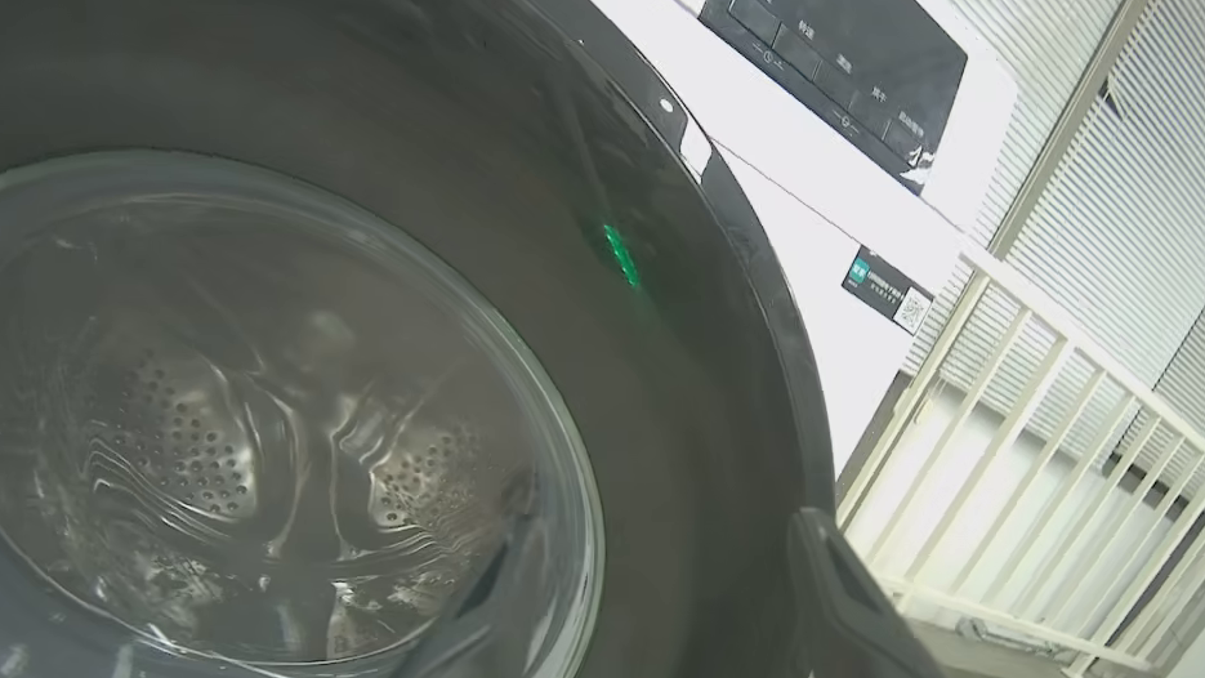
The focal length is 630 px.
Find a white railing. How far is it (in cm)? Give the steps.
Position in the image: (1047, 508)
Edges: (946, 612), (1123, 367)
Size in pixels = √((1123 - 946)² + (612 - 367)²) = 302 px
True size ≈ 86.9 cm
Distance from the camera = focal length × true size / size in pixels = 630 × 86.9 / 302 = 181.3 cm
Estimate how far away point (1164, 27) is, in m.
1.456
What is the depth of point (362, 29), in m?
0.180
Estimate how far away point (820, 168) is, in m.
0.317
